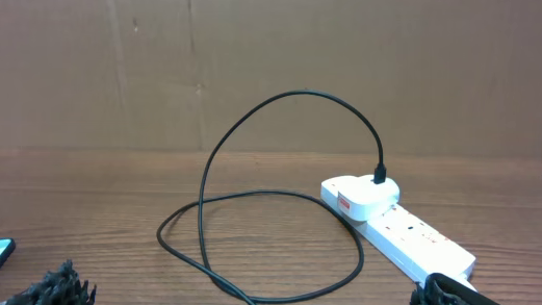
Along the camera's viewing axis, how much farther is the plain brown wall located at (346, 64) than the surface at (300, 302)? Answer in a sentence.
Along the viewing axis, the plain brown wall located at (346, 64) lies beyond the surface at (300, 302) by 25.6 centimetres.
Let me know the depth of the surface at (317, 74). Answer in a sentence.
The camera is separated from the surface at (317, 74) by 57.7 centimetres.
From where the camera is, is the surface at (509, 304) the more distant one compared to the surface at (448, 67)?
nope
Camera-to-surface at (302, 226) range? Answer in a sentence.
The estimated depth of the surface at (302, 226) from the camera is 42.0 centimetres.
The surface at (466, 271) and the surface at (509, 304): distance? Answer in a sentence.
Going straight from the surface at (466, 271) to the surface at (509, 304) covers 4.5 centimetres.
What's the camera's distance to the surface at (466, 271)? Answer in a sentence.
From the viewpoint of this photo, the surface at (466, 271) is 31.4 centimetres away.
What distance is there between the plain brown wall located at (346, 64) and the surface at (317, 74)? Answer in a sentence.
A straight line from the plain brown wall located at (346, 64) to the surface at (317, 74) would be 5.0 centimetres long.
